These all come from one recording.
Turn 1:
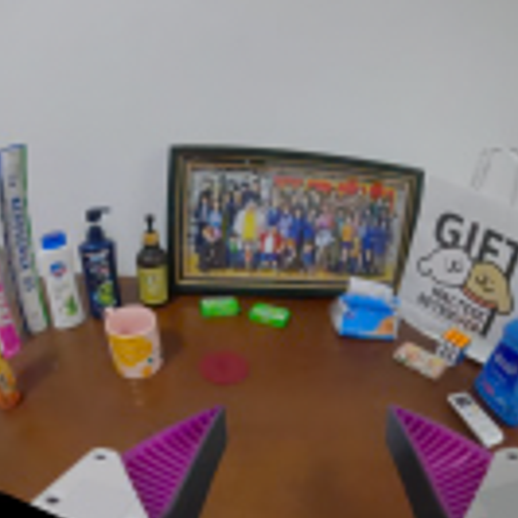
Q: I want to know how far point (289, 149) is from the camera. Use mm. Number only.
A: 748
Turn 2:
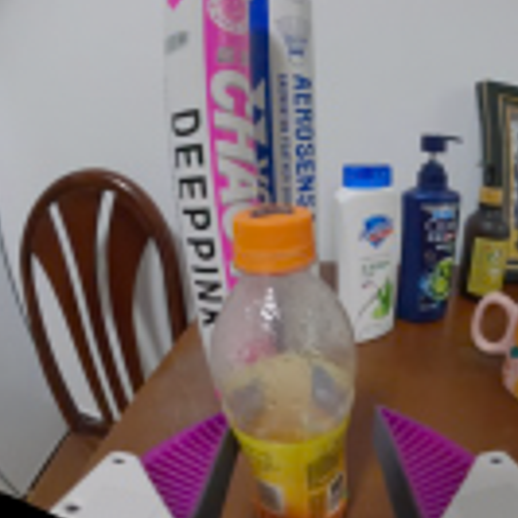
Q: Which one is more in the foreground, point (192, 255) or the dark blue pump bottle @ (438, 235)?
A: point (192, 255)
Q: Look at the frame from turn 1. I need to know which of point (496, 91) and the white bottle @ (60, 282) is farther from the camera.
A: point (496, 91)
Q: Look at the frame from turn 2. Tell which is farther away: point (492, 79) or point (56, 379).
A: point (56, 379)
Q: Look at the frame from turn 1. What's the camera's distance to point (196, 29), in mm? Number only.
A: 666
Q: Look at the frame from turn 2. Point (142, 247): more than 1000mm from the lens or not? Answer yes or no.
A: no
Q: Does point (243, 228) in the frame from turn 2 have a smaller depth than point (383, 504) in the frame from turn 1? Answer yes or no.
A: yes
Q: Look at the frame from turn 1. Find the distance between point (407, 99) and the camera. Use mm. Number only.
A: 749
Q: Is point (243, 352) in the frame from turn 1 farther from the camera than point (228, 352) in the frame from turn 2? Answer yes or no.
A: yes
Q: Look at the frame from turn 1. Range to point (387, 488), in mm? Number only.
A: 356
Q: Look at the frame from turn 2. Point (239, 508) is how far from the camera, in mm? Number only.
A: 210
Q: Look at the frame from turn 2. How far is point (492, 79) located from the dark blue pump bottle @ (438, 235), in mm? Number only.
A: 367
